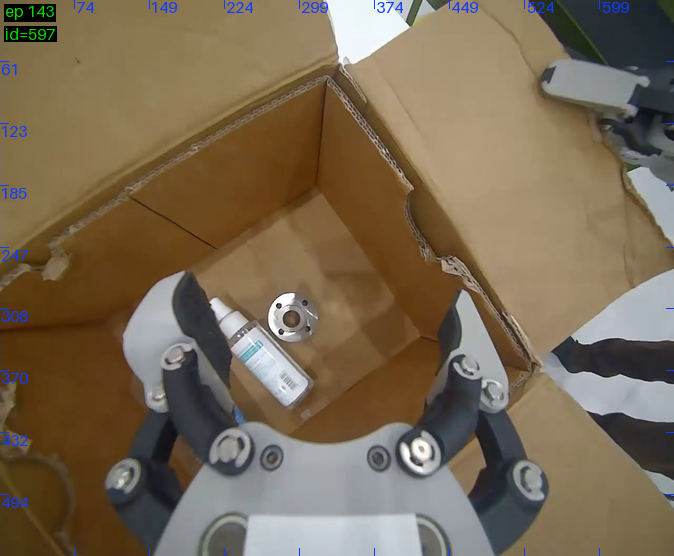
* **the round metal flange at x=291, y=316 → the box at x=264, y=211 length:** 12.2 centimetres
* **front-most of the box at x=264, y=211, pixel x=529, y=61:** pixel x=529, y=61
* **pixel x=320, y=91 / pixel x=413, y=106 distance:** 6.1 centimetres
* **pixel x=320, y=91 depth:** 16.1 centimetres
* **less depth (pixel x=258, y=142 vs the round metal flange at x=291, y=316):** pixel x=258, y=142
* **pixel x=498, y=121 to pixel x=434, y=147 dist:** 4.7 centimetres
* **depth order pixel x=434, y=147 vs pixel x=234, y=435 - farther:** pixel x=434, y=147
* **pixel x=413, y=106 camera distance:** 15.0 centimetres
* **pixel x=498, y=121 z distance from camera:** 15.1 centimetres
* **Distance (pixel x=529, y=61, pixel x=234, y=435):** 25.9 centimetres
